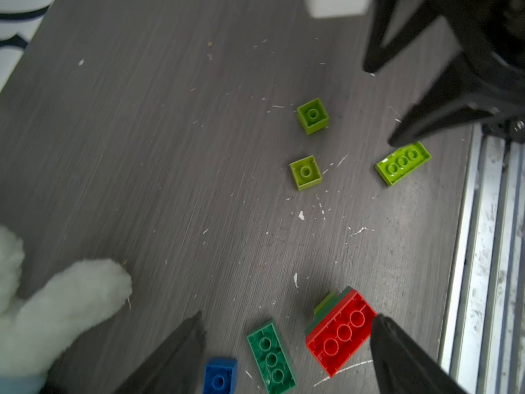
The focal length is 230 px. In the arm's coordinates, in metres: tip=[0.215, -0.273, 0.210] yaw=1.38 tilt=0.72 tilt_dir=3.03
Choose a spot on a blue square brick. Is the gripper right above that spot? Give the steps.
Blue square brick: pixel (222, 367)
Going straight down, the gripper lands at: (294, 286)
Error right in the picture ≈ -0.080 m
Error up in the picture ≈ -0.079 m
Picture right, in the arm's axes = (cos(yaw), sin(yaw)) = (cos(1.38), sin(1.38)) = (0.190, 0.982)
Picture up, in the arm's axes = (-sin(yaw), cos(yaw)) = (-0.982, 0.190)
Move = error right × picture right + error up × picture up = -0.080 × (0.190, 0.982) + (-0.079) × (-0.982, 0.190) = (0.062, -0.094) m
Target = tip + move = (0.215, -0.273) + (0.062, -0.094) = (0.277, -0.367) m
Length of the move = √(0.062² + (-0.094)²) = 0.113 m
Lined up (within 0.02 m)? 0.113 ≥ 0.02, so no
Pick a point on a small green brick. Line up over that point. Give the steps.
Small green brick: pixel (409, 156)
Going straight down, the gripper lands at: (294, 286)
Error right in the picture ≈ 0.152 m
Error up in the picture ≈ 0.152 m
Picture right, in the arm's axes = (cos(yaw), sin(yaw)) = (cos(1.38), sin(1.38)) = (0.190, 0.982)
Picture up, in the arm's axes = (-sin(yaw), cos(yaw)) = (-0.982, 0.190)
Move = error right × picture right + error up × picture up = 0.152 × (0.190, 0.982) + 0.152 × (-0.982, 0.190) = (-0.120, 0.178) m
Target = tip + move = (0.215, -0.273) + (-0.120, 0.178) = (0.095, -0.095) m
Length of the move = √((-0.120)² + 0.178²) = 0.215 m
Already lined up (within 0.02 m)? 0.215 ≥ 0.02, so no
